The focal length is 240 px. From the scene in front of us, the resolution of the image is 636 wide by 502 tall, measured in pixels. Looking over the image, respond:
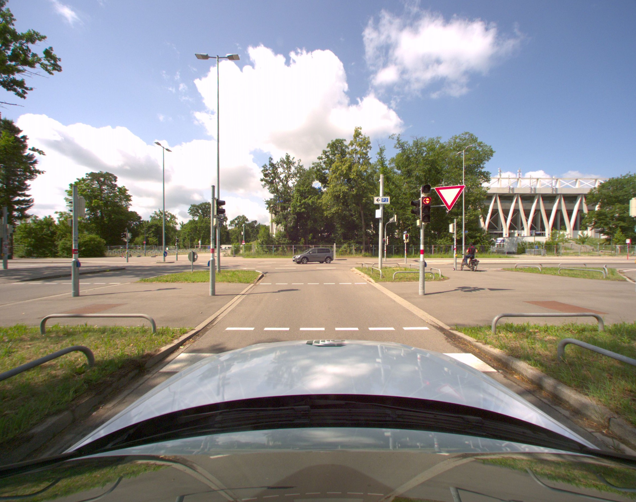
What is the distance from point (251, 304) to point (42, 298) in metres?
6.90

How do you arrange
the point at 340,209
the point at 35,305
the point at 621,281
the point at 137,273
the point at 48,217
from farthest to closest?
1. the point at 48,217
2. the point at 340,209
3. the point at 137,273
4. the point at 621,281
5. the point at 35,305

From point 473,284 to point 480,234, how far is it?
39.9m

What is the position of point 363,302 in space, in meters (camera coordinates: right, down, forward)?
(1.16, 1.48, 6.76)

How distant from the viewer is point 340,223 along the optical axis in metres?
43.4

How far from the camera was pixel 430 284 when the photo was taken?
9.49m

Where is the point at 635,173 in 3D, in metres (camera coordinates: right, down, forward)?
(78.56, -18.91, 59.75)

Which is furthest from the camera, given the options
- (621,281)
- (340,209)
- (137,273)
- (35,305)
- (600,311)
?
(340,209)

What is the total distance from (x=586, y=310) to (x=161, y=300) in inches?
429

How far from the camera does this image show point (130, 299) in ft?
22.5

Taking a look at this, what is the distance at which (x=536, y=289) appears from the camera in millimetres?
8357

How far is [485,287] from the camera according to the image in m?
8.62

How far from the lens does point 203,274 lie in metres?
12.3

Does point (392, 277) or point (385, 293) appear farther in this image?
point (392, 277)

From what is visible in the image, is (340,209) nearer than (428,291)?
No

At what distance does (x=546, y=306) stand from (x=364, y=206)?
3461 cm

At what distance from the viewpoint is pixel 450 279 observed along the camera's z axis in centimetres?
1071

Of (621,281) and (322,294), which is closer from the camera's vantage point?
(322,294)

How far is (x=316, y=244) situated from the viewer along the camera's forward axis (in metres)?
45.9

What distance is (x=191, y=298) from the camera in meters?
7.10

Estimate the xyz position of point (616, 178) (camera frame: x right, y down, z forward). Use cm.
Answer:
(7111, -1695, 5750)

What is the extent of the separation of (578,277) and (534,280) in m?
3.96

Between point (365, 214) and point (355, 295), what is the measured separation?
36800 millimetres
